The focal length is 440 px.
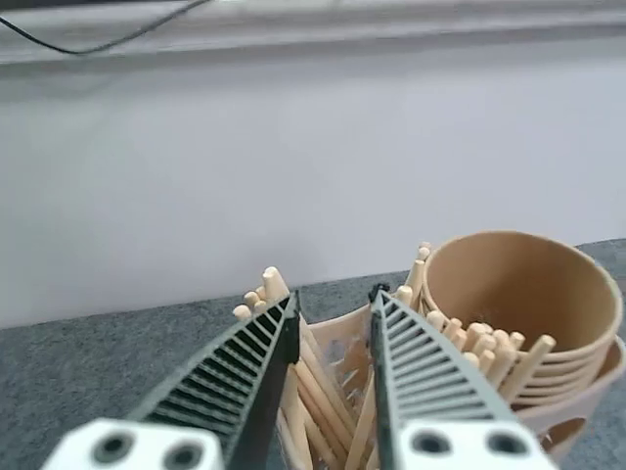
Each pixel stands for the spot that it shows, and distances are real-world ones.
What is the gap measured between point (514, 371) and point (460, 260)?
0.228 feet

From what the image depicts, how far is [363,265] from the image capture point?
464 mm

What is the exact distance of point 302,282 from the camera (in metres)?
0.462

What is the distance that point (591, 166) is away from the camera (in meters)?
0.441

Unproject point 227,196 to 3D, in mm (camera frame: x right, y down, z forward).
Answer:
(-76, -33, 392)

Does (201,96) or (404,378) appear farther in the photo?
(201,96)

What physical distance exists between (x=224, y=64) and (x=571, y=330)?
0.278 m

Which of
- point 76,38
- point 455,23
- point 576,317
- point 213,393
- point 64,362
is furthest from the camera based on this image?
point 64,362

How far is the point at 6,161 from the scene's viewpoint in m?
0.341

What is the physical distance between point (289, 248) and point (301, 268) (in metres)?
0.030

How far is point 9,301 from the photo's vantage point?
1.356ft

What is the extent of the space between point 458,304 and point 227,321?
0.259 metres

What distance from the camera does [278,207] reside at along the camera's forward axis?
0.407m

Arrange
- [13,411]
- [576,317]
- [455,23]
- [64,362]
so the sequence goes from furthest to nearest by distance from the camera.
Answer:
[64,362] > [13,411] > [455,23] > [576,317]

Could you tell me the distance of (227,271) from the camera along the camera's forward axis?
439mm

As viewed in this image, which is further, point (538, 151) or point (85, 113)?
point (538, 151)

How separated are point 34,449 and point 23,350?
4.43 inches

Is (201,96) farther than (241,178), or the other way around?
(241,178)

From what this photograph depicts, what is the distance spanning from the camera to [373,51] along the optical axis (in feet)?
1.111

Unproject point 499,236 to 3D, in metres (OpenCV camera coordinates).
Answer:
(0.087, 0.001, 0.208)

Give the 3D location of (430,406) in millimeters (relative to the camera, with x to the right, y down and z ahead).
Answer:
(23, 33, 85)

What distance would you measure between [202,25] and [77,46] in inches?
3.13

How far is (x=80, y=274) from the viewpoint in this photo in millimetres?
411
